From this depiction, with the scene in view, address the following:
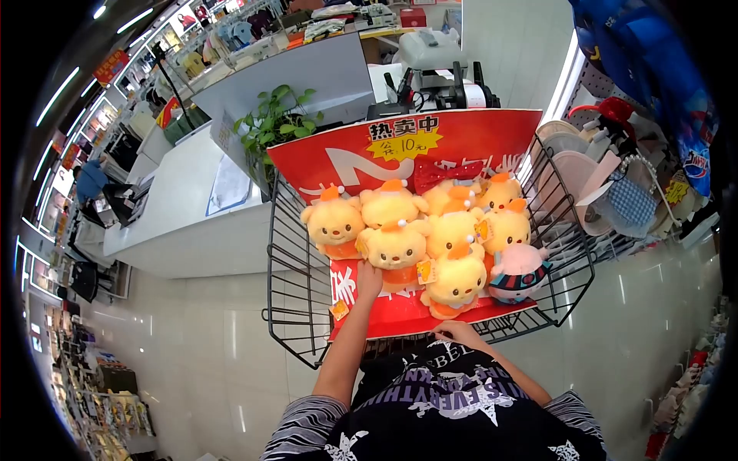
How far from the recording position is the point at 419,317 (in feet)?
2.063

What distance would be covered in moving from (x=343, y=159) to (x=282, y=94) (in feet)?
0.900

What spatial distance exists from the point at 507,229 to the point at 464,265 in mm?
155

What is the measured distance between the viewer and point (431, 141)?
43.6 cm

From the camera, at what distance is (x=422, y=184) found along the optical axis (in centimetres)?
52.7

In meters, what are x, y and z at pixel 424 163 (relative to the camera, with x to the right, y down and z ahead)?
(0.106, -0.174, 0.501)

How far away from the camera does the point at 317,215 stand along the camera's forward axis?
0.561 metres

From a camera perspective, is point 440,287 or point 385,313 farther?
point 385,313

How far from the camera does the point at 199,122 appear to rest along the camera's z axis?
1691 mm

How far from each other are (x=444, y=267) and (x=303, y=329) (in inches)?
55.57

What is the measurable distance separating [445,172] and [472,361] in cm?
40.6

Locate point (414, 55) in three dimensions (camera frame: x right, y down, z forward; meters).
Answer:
(0.131, -0.647, 0.627)

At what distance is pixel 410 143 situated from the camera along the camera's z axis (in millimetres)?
441

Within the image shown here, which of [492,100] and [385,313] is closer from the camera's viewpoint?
[492,100]

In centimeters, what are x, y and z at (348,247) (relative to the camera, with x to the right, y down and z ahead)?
(-7.8, 1.6, 64.0)

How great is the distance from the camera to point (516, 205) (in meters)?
0.515

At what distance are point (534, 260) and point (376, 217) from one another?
1.259 ft

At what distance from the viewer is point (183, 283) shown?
156.6 centimetres

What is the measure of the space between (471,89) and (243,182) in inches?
29.83

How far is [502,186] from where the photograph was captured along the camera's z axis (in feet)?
1.785
